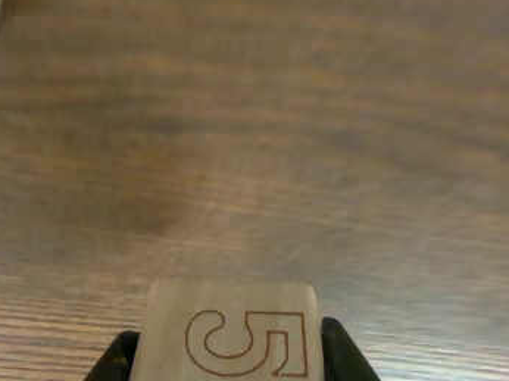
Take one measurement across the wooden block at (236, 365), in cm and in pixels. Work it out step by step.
Real size ≈ 3.0 cm
Edge pixels: (135, 364), (322, 366)
Size in the image = √((322 − 135)² + (366 − 364)²) = 187 px
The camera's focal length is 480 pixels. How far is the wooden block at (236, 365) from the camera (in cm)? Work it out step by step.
Distance from the camera = focal length × real size ÷ size in the image = 480 × 3.0 ÷ 187 = 7.7 cm
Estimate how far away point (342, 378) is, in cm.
7.4
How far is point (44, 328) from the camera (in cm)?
13.4
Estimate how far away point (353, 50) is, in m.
0.15
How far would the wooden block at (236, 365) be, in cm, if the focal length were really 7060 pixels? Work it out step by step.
Distance from the camera = focal length × real size ÷ size in the image = 7060 × 3.0 ÷ 187 = 113.3 cm
